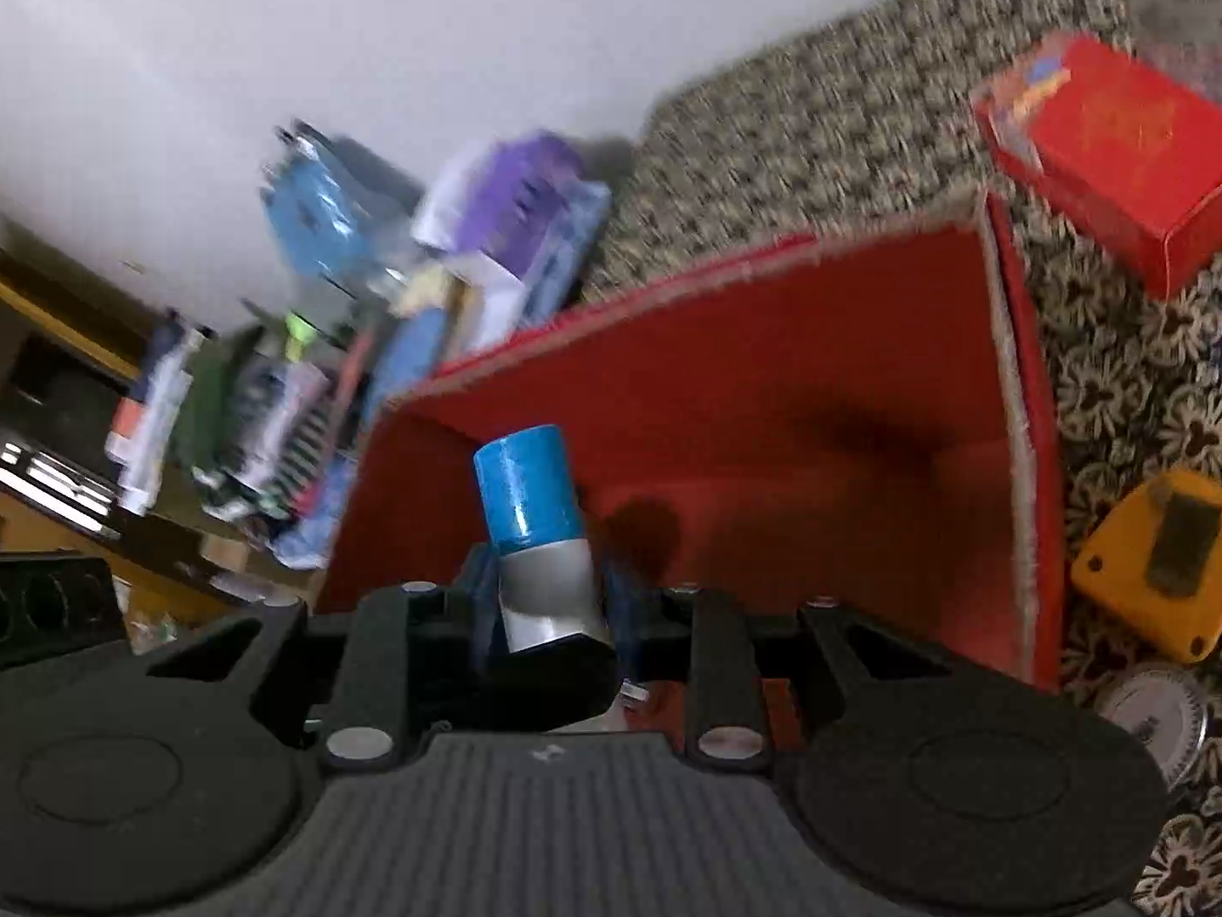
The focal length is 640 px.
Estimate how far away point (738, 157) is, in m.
0.427
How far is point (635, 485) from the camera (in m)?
0.345
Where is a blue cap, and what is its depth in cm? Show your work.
Location: (526, 483)
Opposite edges: (482, 499), (571, 479)
Size in pixels = sqrt((571 - 482)**2 + (499 - 479)**2) = 91 px
Actual size ~ 2.3 cm
Depth = focal length * actual size / size in pixels = 640 * 2.3 / 91 = 16.2 cm
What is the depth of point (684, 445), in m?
0.289
